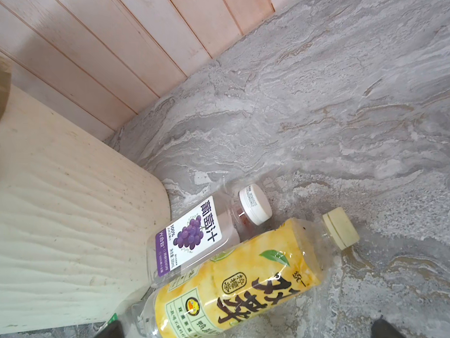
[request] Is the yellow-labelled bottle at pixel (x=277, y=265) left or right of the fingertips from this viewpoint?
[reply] right
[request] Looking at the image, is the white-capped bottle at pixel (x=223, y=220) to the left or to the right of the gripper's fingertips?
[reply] left
